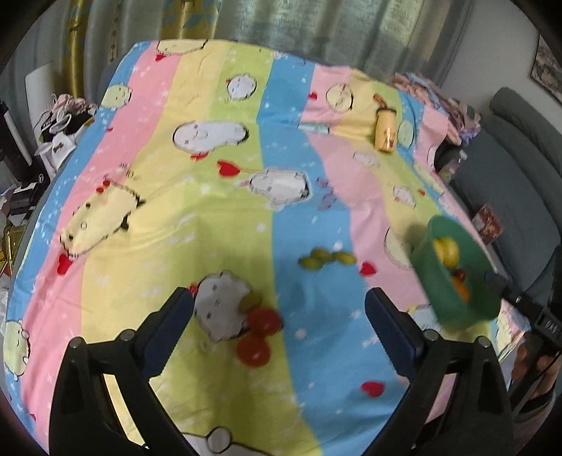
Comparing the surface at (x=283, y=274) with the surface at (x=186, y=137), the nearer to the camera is the surface at (x=283, y=274).
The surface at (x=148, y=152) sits 0.332m from the camera.
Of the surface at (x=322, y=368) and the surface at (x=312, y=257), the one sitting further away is the surface at (x=312, y=257).
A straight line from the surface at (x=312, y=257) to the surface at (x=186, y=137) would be 0.350m long.
